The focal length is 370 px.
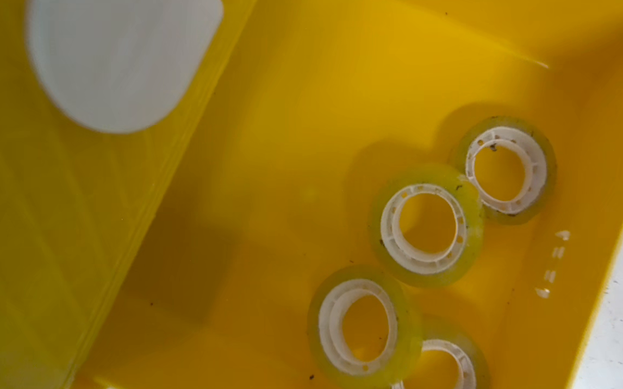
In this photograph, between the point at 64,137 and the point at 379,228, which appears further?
the point at 379,228

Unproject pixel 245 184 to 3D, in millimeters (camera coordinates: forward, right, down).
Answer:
(187, -29, -4)

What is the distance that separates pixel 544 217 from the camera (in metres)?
0.150

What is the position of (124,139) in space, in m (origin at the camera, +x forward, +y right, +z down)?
(0.098, -0.042, -0.012)

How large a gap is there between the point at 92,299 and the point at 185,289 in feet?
0.257

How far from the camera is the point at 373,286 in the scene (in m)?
0.147

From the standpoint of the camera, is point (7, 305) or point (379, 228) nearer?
point (7, 305)

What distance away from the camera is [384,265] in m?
0.153

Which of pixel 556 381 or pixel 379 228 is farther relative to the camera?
pixel 379 228

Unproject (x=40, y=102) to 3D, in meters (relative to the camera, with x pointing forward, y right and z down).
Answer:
(0.078, -0.047, -0.015)

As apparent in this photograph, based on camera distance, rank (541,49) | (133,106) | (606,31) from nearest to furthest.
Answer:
(133,106) → (606,31) → (541,49)

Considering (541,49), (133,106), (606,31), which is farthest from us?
(541,49)

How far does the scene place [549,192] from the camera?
143 millimetres

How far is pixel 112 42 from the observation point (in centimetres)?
7.6

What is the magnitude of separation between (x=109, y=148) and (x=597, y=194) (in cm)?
14.8

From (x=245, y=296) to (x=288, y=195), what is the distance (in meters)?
0.049

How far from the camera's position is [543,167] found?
14.4 centimetres

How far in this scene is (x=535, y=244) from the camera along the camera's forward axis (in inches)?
5.80

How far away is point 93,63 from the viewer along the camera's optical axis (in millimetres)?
74

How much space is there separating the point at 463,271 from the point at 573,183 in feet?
0.190

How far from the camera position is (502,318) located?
0.499 ft

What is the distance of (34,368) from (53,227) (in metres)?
0.037

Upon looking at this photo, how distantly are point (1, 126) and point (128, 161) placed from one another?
0.028 meters
